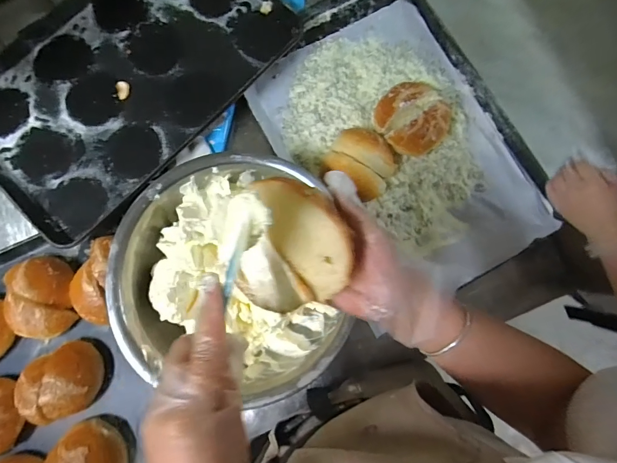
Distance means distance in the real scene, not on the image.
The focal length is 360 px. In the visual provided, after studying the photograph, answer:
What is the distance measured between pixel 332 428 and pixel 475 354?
176 mm

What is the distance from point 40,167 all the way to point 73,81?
0.178m

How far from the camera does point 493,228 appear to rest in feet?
2.200

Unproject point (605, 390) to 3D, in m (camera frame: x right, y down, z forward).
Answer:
(0.243, 0.130, 0.290)

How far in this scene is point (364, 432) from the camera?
0.350 m

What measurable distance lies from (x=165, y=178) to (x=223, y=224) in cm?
34.5

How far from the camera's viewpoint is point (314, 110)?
665 millimetres

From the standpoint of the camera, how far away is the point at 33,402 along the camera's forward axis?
0.553 metres

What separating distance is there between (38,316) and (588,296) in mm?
1004

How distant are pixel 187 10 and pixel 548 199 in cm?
76.7

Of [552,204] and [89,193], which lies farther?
[89,193]

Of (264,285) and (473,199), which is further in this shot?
(473,199)

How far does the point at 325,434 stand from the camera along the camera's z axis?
0.395m

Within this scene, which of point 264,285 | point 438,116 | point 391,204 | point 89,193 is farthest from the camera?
point 89,193

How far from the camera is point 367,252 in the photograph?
0.322 metres

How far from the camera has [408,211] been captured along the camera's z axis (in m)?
0.655

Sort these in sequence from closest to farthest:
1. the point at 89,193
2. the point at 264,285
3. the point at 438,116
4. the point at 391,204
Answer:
the point at 264,285 → the point at 438,116 → the point at 391,204 → the point at 89,193

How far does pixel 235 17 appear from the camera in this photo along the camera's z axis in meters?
0.696

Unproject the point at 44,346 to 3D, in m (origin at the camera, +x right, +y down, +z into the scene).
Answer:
(-0.461, 0.200, 0.619)

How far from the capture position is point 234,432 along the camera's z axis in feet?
0.791

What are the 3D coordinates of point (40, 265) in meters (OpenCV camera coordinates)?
(-0.453, 0.058, 0.600)

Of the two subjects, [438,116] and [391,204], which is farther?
[391,204]

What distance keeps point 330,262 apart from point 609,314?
2.081 ft
